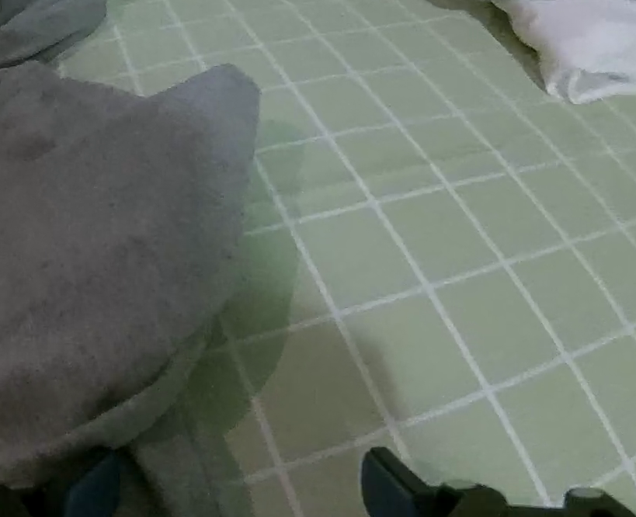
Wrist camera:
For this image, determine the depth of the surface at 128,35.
approximately 32.8cm
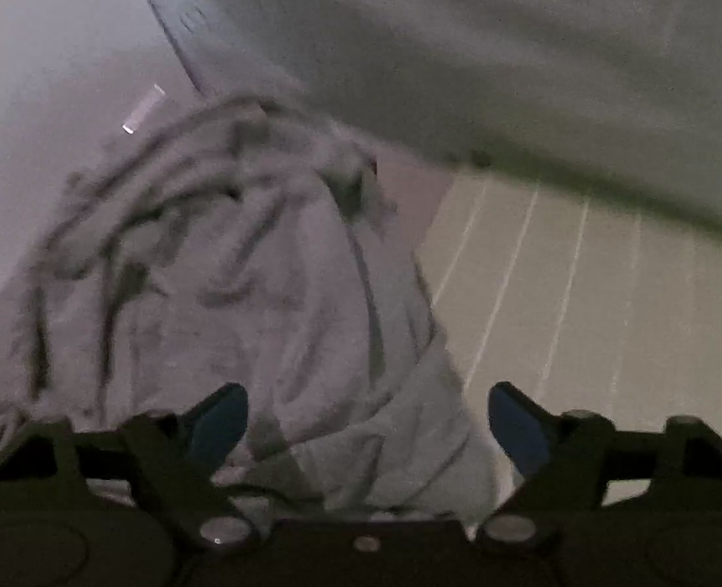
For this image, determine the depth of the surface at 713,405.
approximately 19.0cm
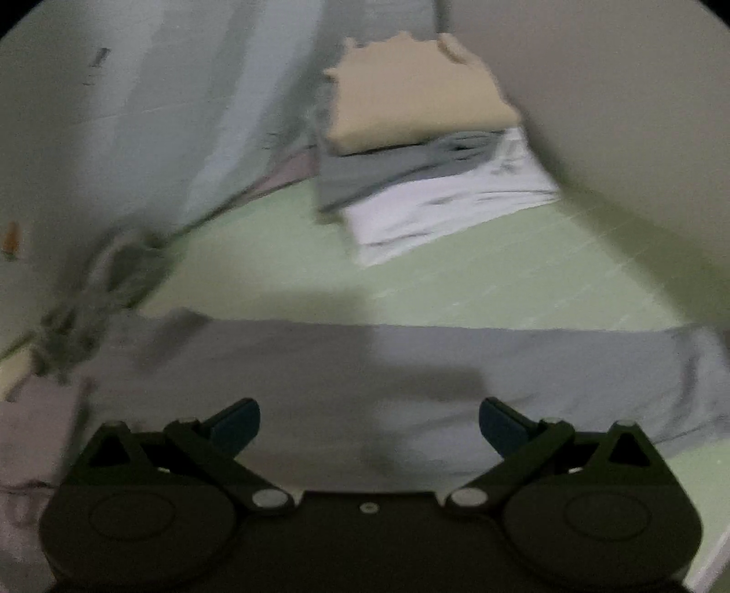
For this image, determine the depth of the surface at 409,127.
approximately 29.5cm
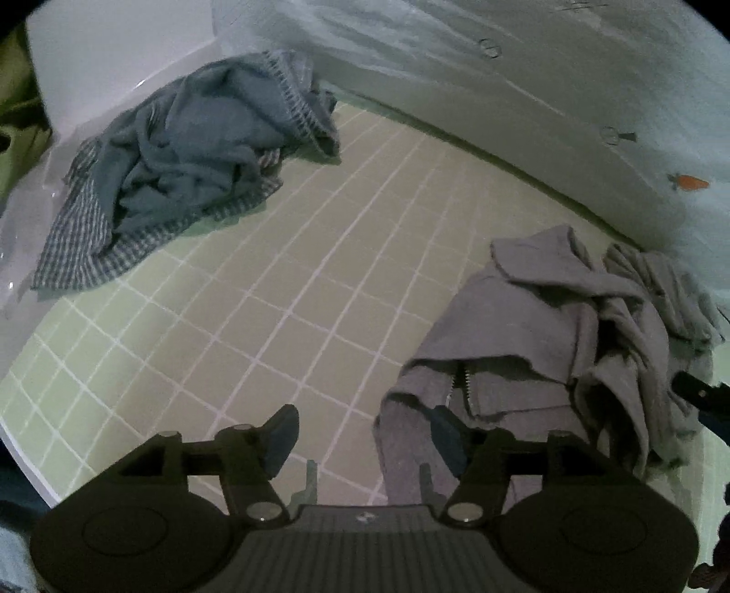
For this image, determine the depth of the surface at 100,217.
approximately 25.6cm
